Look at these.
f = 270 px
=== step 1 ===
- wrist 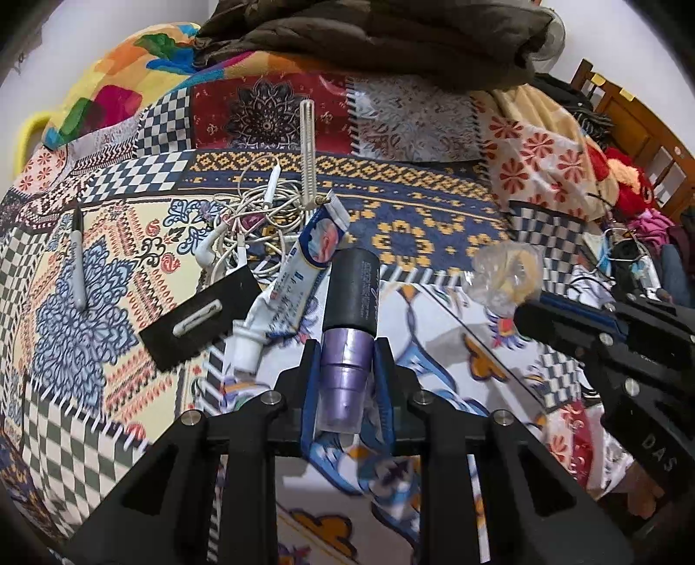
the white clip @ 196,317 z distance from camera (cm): 11.8
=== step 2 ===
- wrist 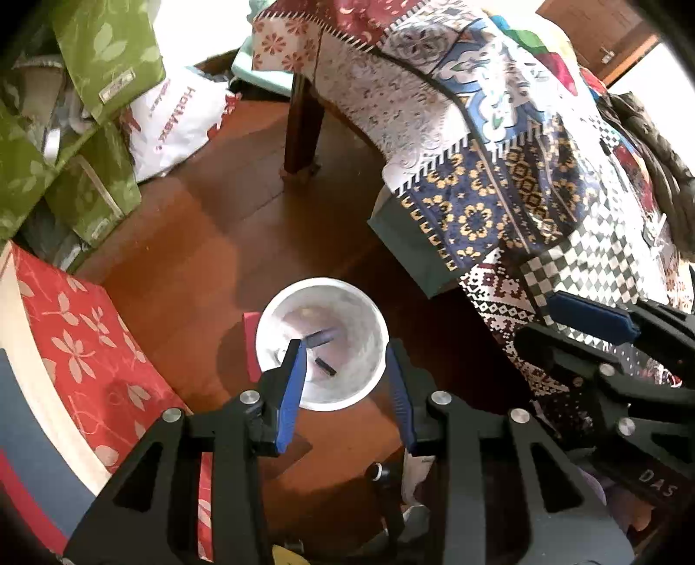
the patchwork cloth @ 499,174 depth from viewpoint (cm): 23.0
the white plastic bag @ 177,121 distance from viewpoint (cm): 45.3
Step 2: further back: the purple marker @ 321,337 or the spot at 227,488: purple marker @ 321,337
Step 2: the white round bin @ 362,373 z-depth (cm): 39.8
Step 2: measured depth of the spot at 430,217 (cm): 25.9
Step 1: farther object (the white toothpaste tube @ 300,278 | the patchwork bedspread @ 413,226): patchwork bedspread
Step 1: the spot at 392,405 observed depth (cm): 7.6
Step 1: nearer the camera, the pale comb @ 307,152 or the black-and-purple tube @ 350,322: black-and-purple tube
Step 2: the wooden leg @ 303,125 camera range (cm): 45.5
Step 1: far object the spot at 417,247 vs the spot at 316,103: spot at 316,103
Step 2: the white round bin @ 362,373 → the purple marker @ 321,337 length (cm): 13.6
